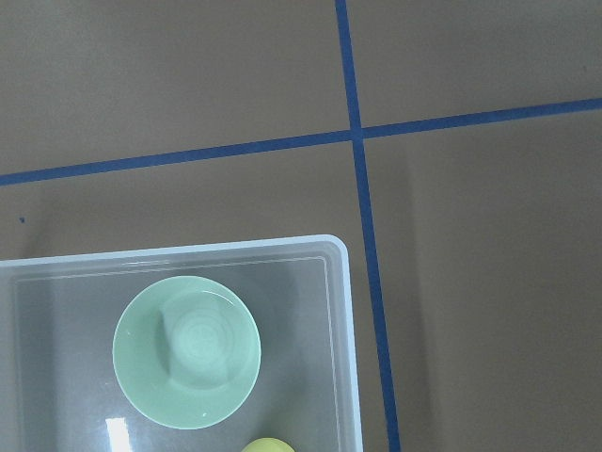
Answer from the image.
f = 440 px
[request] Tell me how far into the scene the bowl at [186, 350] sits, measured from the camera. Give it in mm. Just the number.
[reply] 390
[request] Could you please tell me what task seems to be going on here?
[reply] Possibly picking or placing items in a container
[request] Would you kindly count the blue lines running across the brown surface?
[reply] Two blue lines
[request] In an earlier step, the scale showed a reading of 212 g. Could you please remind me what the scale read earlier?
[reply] 212 g
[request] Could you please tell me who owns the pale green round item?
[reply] I'm sorry, but I can't tell who owns it from the photo.
